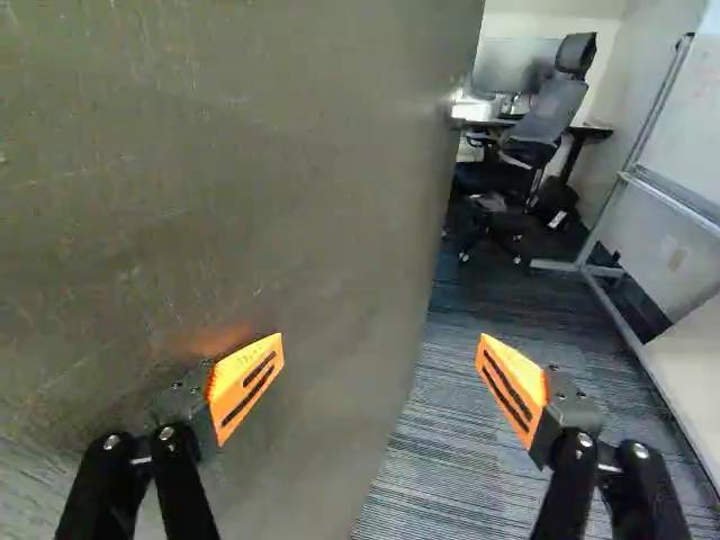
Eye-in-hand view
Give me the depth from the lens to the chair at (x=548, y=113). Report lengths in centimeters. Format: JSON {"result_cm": 152.8}
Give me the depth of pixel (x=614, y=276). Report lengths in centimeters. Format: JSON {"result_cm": 165.4}
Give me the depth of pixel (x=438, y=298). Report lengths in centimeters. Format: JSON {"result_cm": 155.4}
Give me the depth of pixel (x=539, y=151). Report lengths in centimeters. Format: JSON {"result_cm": 145.4}
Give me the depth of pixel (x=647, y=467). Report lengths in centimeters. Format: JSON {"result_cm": 9.0}
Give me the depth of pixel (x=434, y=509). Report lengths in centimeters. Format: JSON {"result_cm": 79.6}
